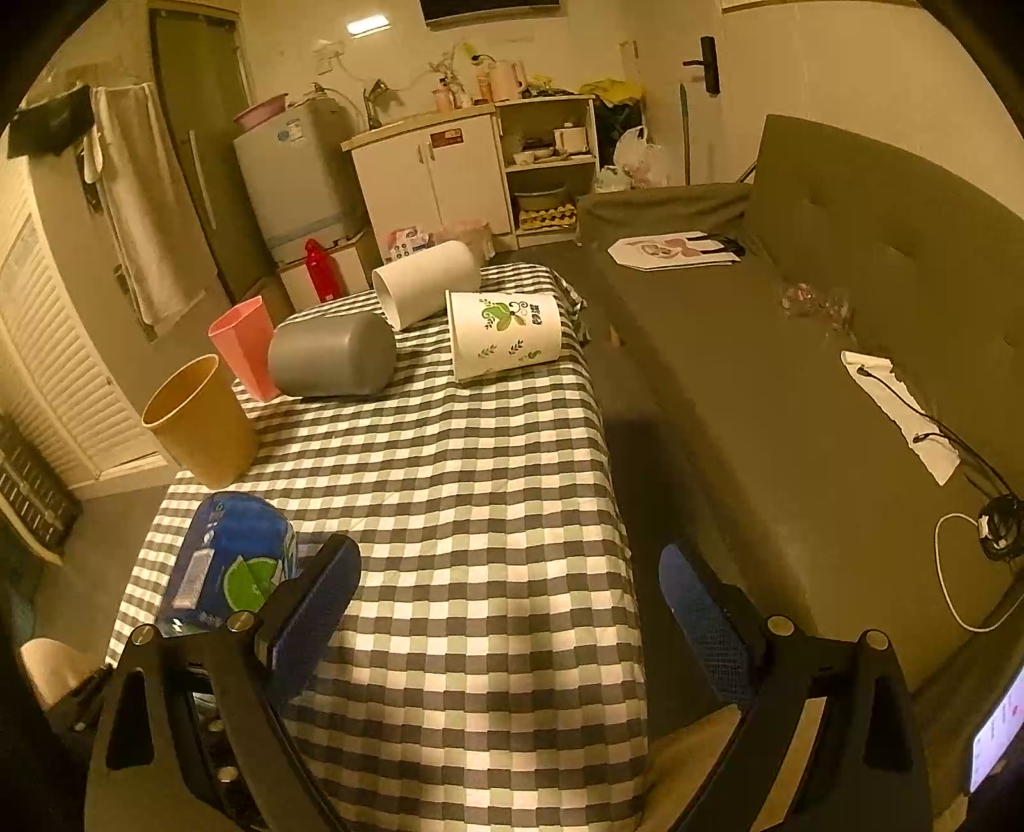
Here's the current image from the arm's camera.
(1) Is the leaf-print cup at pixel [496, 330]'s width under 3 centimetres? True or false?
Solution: False.
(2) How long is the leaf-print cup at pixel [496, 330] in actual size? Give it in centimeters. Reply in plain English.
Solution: The longest visible dimension of the leaf-print cup at pixel [496, 330] is 8.0 centimetres.
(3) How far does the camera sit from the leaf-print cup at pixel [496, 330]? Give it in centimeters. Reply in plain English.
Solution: Looking through the camera, the leaf-print cup at pixel [496, 330] is about 27.0 centimetres away.
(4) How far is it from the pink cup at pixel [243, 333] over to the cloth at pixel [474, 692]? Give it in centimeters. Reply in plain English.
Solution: From the pink cup at pixel [243, 333] to the cloth at pixel [474, 692] it is 34.1 centimetres.
